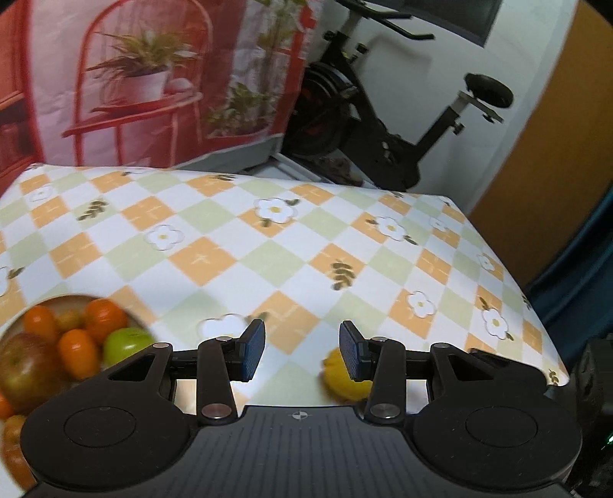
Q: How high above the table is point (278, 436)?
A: Approx. 17.3 centimeters
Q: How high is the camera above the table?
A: Approx. 23.6 centimeters
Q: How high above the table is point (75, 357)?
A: Approx. 3.3 centimeters
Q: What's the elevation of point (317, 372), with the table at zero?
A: Approx. 0.0 centimeters
